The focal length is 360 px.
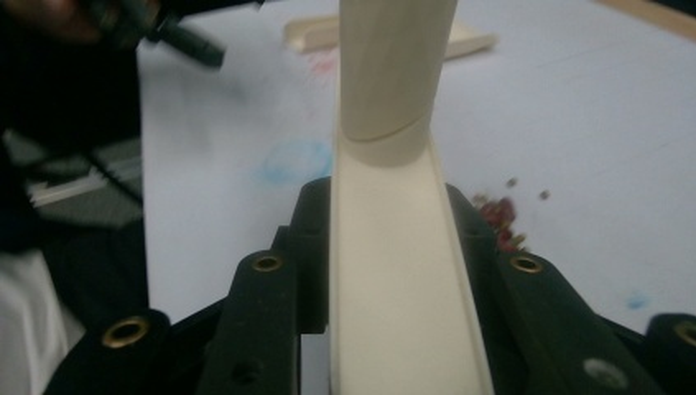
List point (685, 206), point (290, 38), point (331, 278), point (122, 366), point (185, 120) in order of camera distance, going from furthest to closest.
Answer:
point (290, 38), point (185, 120), point (685, 206), point (331, 278), point (122, 366)

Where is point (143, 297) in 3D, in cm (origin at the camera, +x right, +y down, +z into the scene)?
(-14.9, 7.3, 25.9)

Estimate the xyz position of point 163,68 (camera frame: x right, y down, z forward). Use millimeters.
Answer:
(-183, -128, 352)

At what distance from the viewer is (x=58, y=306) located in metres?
0.237

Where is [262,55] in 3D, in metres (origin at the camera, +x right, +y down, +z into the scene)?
(-0.086, -0.144, 0.360)

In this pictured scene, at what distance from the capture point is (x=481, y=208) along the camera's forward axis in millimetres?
220

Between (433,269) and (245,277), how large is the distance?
0.126ft

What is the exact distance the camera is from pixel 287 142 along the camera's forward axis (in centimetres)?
27.0

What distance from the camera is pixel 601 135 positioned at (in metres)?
0.258

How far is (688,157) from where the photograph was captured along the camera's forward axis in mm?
240

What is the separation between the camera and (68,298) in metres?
0.249

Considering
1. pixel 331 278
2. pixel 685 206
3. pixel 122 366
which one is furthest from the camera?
pixel 685 206

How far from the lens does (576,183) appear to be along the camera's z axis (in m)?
0.229

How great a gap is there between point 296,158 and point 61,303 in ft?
0.619

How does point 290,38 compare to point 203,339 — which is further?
point 290,38

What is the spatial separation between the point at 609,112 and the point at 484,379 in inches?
11.64

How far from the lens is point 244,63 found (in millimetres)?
352

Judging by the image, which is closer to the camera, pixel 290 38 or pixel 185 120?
pixel 185 120

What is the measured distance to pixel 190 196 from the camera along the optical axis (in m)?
0.239

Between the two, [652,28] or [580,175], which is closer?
[580,175]

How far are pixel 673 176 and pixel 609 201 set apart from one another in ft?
0.173

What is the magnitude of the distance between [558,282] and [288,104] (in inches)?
10.63

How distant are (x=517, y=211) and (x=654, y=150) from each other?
0.393ft
